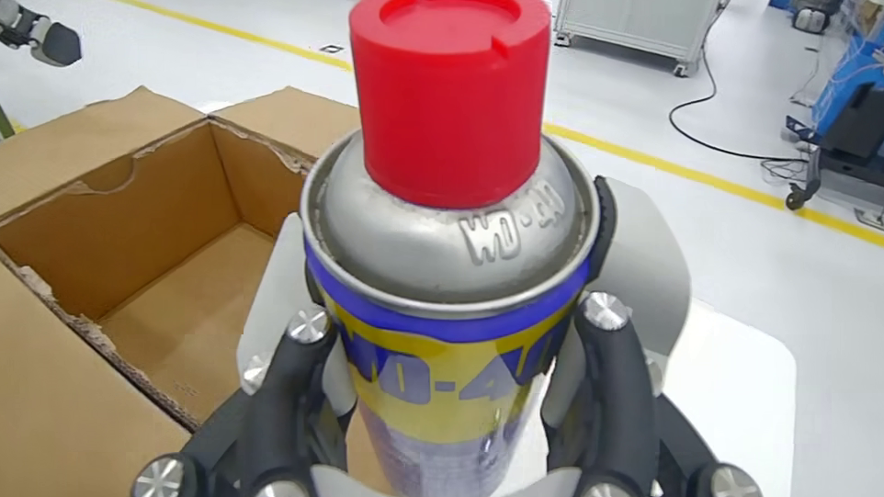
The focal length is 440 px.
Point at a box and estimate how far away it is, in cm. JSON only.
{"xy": [2, 334], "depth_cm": 26.9}
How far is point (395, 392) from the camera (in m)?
0.096
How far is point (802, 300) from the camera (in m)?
1.380
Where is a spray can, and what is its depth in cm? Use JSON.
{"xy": [450, 133], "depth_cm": 6.8}
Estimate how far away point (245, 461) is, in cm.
6.7
